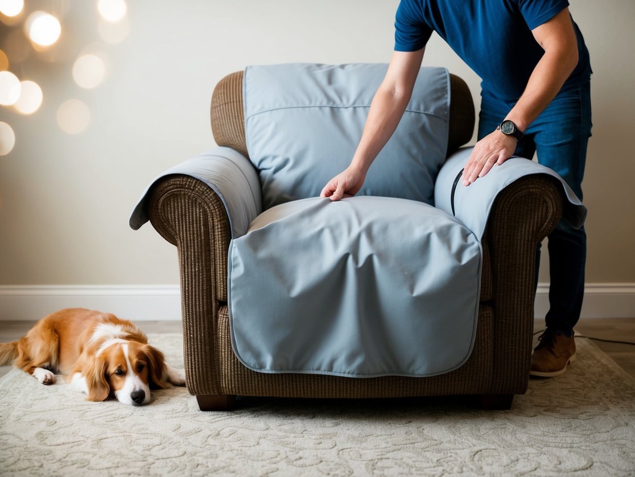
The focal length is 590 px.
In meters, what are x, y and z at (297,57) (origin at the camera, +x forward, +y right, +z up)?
(2.29, -0.08, 0.70)

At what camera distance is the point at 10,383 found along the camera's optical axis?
168cm

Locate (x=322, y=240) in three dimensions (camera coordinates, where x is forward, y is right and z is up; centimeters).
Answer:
(133, 1, 0)

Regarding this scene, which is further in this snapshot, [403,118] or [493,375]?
[403,118]

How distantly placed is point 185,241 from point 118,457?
0.49 meters

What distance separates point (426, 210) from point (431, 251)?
0.18 metres

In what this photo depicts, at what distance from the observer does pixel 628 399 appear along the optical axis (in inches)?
60.3

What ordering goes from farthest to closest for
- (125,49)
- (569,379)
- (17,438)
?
1. (125,49)
2. (569,379)
3. (17,438)

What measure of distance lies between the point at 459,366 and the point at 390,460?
0.28 metres

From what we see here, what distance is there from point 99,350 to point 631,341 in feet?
5.74

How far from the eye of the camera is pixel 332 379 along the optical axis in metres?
1.39

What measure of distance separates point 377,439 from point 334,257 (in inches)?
16.6

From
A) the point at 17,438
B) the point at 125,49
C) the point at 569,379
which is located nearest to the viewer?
the point at 17,438

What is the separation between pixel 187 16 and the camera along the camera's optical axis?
2253mm

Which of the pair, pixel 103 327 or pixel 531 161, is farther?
pixel 103 327

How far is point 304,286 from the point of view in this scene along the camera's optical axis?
1.30 m

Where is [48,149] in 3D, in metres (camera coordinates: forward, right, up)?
(2.30, -1.05, 0.35)

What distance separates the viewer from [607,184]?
91.6 inches

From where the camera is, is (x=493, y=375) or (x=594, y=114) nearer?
(x=493, y=375)

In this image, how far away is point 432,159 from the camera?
1877mm

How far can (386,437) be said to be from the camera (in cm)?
133

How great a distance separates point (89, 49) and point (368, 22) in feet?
3.52

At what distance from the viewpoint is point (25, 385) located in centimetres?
167
